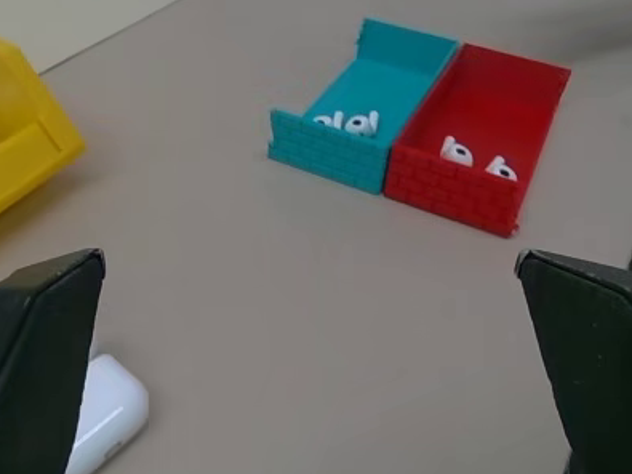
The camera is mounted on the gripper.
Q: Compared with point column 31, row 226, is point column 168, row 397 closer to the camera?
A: Yes.
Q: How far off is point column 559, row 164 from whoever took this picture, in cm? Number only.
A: 39.1
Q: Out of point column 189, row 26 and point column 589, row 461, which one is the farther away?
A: point column 189, row 26
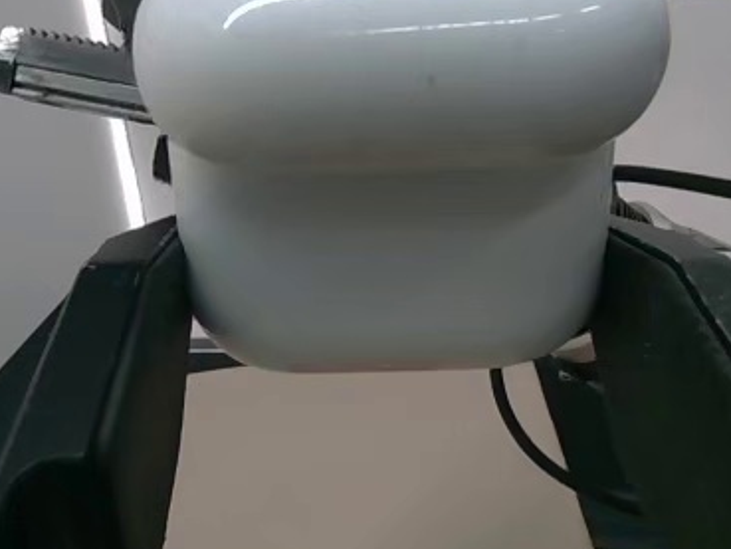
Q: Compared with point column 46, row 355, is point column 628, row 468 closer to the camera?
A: No.
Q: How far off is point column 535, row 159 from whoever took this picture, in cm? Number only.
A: 7.5
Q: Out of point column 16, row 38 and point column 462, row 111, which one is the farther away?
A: point column 16, row 38
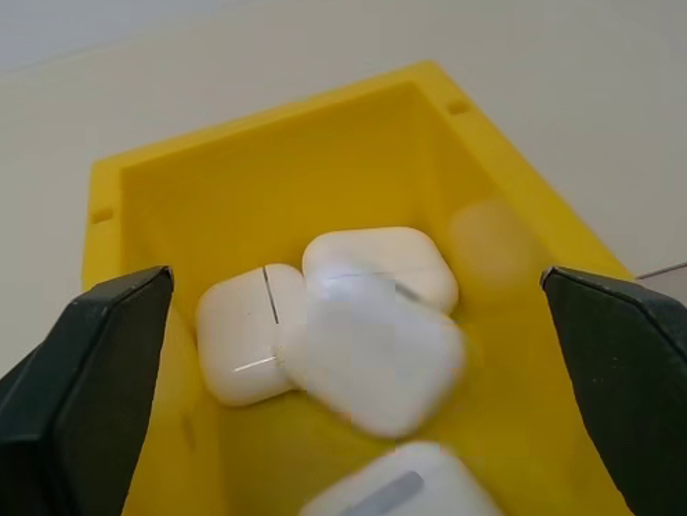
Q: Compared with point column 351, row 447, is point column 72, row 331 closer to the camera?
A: Yes.
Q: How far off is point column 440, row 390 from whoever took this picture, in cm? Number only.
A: 16.4
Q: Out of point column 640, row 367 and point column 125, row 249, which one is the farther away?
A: point column 125, row 249
